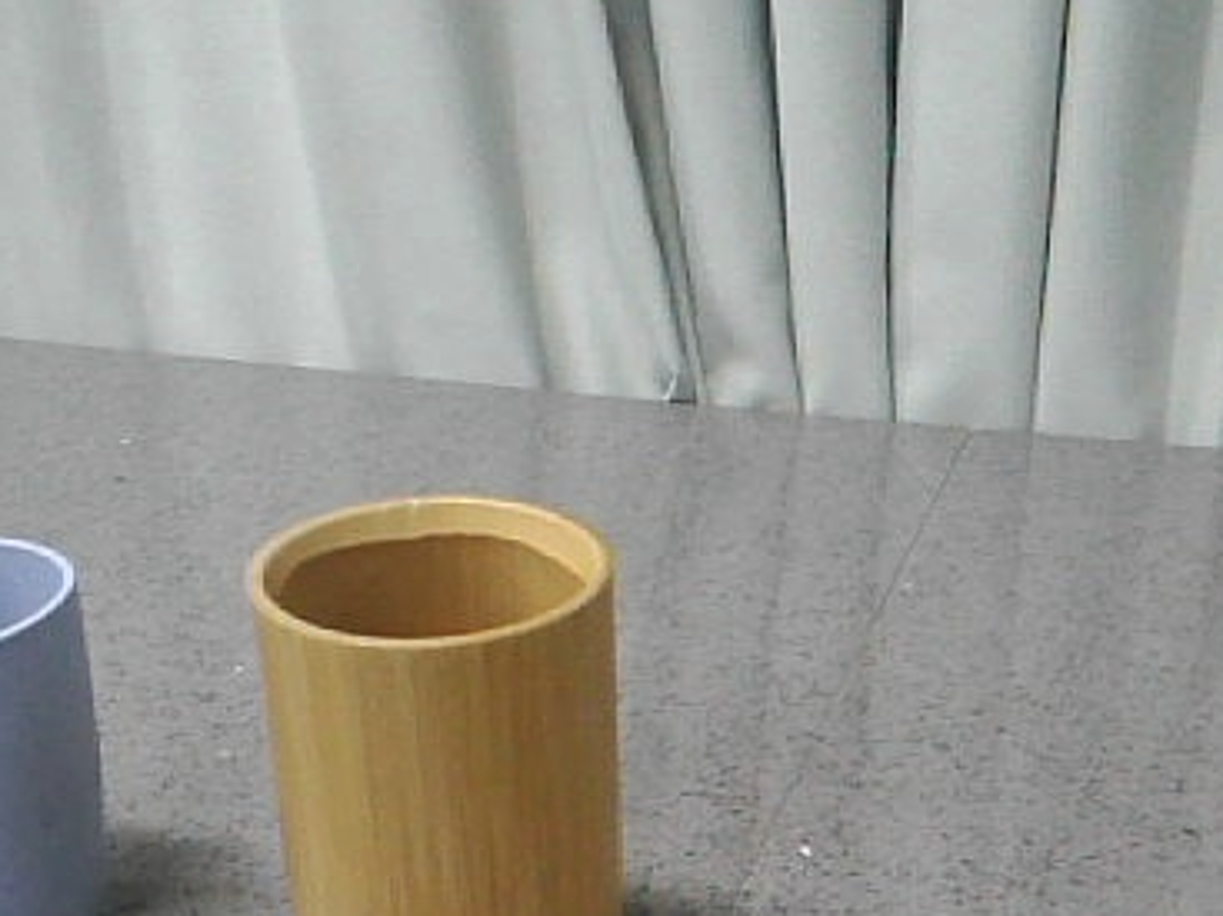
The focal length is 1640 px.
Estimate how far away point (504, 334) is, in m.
0.899
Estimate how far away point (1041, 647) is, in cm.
61.4
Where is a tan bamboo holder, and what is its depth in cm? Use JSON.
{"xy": [424, 861], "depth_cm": 35.7}
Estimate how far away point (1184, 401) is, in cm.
80.7
